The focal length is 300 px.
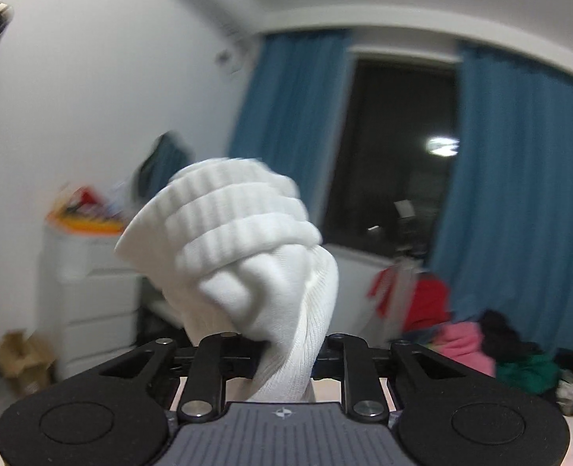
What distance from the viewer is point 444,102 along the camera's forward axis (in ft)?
5.360

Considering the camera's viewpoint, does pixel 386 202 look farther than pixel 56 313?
Yes

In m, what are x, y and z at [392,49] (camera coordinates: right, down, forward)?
(0.766, -1.347, 1.728)

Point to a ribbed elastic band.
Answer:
(238, 237)

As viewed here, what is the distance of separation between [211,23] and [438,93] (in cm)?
168.2

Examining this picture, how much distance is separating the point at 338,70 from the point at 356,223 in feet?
3.700

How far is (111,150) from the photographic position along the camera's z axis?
1.388 metres

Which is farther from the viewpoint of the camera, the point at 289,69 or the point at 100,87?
the point at 289,69

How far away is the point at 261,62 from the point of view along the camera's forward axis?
218.8 centimetres

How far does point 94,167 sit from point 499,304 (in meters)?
2.309

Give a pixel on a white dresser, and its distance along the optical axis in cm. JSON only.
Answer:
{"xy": [92, 292], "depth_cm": 96.0}

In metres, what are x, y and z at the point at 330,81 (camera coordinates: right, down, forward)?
(0.319, -1.103, 1.904)

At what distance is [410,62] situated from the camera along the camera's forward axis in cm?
173.0

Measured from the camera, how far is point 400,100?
5.898ft

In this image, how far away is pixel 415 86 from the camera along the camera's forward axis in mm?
1744

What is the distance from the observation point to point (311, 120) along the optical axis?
193.0cm

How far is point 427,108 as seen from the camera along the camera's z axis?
169.5cm

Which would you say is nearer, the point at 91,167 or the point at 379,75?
the point at 91,167

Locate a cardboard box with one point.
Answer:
(20, 360)

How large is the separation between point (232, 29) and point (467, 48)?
1.736 metres
